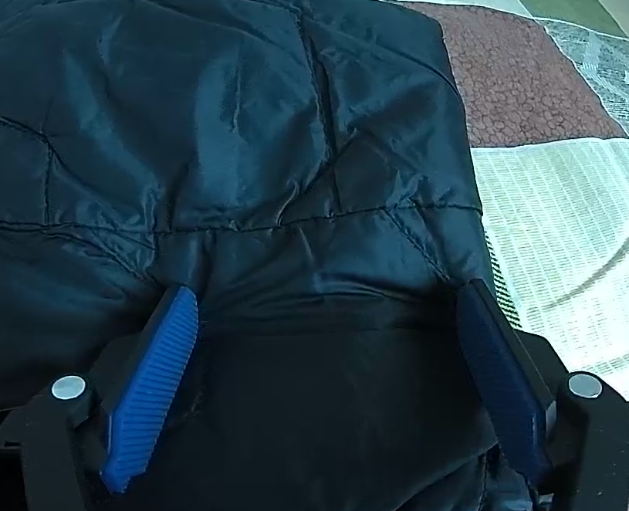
How far into the scene is the spot at column 336, row 239, counting from the camera in millimetres? Answer in JSON.
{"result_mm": 116}

Along the viewing direction, how far away is the spot at column 400, row 15 in millimetres? Answer in JSON.
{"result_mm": 146}

What depth would a depth sensor at the camera report for the spot at column 241, row 79 in millimetres? Answer in JSON.
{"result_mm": 122}

please estimate depth for the spot at column 552, row 112
(Unit: millimetres) Answer in JSON.
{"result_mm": 186}

Need depth of the spot at column 253, row 434 from the camera. (Unit: millimetres) Answer in JSON.
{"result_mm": 98}

Tell me the distance from the viewpoint to the spot at column 65, row 354. (Unit: millimetres) Answer in JSON.
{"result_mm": 96}

How far back from the lens is the spot at column 199, row 482 in millimetres? Answer in JSON.
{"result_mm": 90}

